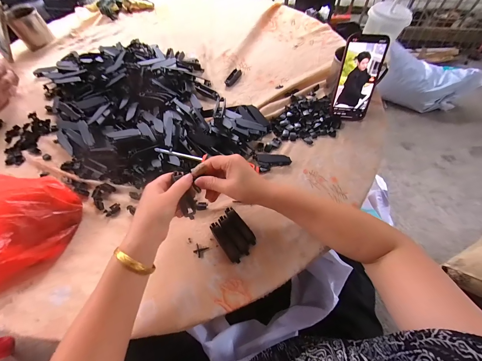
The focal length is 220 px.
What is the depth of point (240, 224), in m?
0.36
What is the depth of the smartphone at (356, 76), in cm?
43.8
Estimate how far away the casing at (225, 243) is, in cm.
35.7
